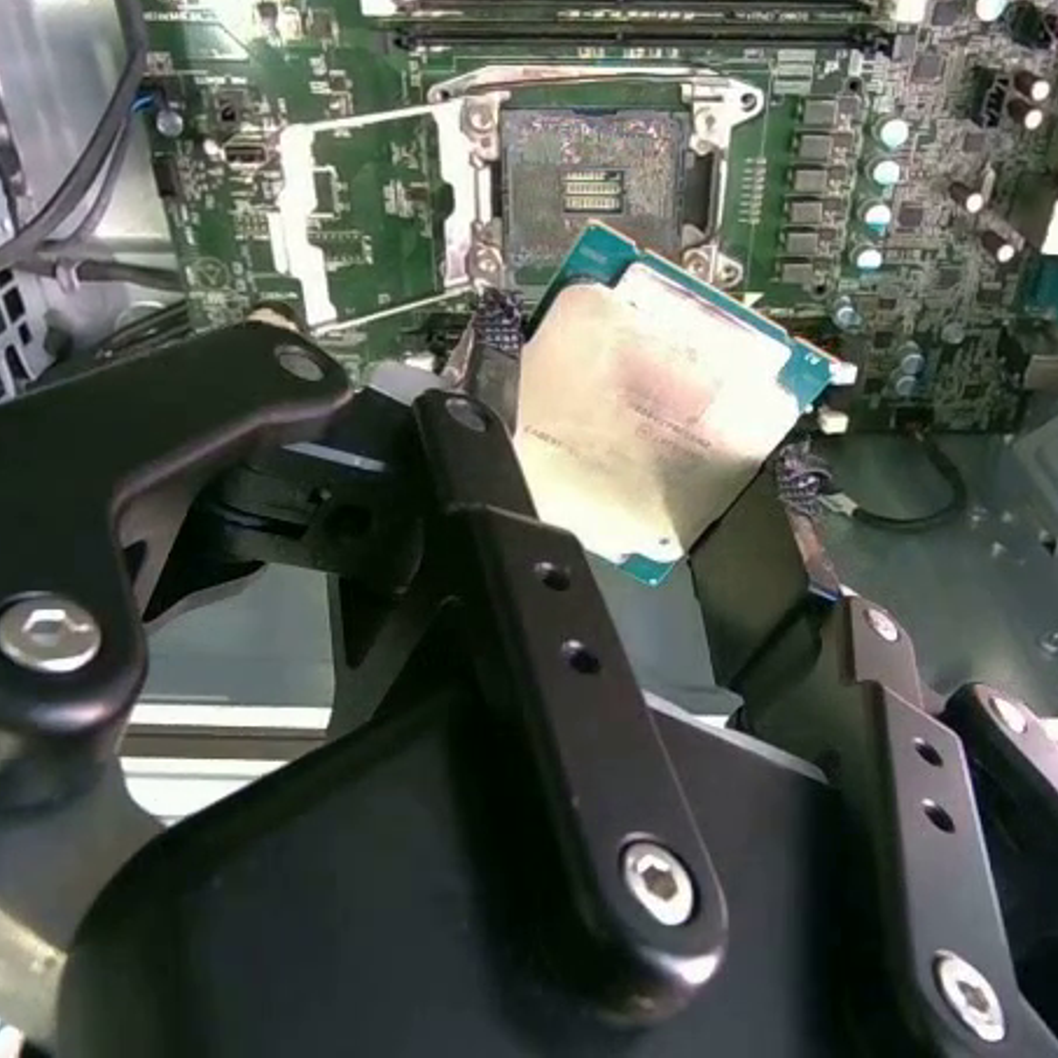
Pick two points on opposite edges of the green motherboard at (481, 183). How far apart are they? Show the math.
Actual size ≈ 28.2 cm
Edges: (157, 183), (1031, 183)
Size in pixels = 1031 - 157 = 874 px
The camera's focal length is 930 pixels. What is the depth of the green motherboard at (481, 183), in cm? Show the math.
Distance = focal length · actual size / size in pixels = 930 · 28.2 / 874 = 30.0 cm
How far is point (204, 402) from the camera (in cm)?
9.0
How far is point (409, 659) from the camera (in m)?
0.09
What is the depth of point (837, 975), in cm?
7.1
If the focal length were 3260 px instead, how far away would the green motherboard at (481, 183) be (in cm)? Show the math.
Distance = focal length · actual size / size in pixels = 3260 · 28.2 / 874 = 105.2 cm
